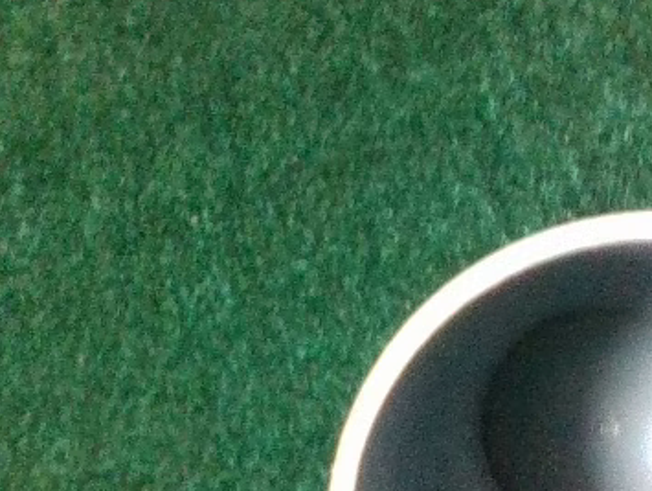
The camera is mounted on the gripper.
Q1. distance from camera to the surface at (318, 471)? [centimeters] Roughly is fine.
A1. 23 cm

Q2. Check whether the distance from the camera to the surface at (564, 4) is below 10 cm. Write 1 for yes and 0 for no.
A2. 0

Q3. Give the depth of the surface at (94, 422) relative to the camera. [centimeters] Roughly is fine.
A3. 24 cm

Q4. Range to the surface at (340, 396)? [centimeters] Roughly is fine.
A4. 23 cm

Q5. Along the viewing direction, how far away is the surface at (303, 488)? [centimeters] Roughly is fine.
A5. 23 cm

